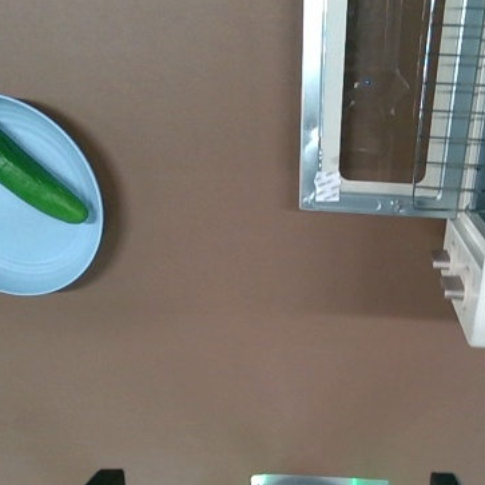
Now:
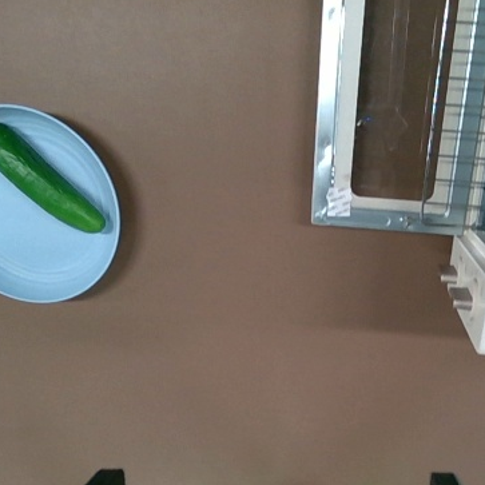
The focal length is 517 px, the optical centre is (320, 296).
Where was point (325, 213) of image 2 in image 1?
[313, 198]
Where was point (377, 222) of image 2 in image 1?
[367, 206]
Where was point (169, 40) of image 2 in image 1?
[144, 19]
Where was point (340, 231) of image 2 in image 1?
[329, 216]
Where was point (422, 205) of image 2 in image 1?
[414, 188]
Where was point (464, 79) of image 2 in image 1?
[455, 55]
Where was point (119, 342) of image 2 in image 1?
[110, 332]
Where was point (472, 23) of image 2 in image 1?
out of view
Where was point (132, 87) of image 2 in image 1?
[109, 70]
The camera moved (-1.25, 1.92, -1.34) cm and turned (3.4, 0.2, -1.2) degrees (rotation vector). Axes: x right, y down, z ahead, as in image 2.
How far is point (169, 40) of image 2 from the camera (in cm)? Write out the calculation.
Match in image 1: (144, 19)
Lens distortion: small
Corrected for the turn = (144, 19) rotated by (-3.4, -0.2, 1.2) degrees = (153, 54)
Disparity in x = 153 − 169 = -16 px
Pixels from centre = 153 − 320 = -167 px
Depth = (focal length × move right − pixels from centre × move ahead) / disparity = (517 × (-1.25) − (-167) × (-1.34)) / (-16) = (-646.25 − 223.78) / (-16) = -870.03 / (-16) = 54.4 cm
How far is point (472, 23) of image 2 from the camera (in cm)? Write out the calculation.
Match in image 1: out of view, so can't triangulate
Depth ≈ 48.8 cm
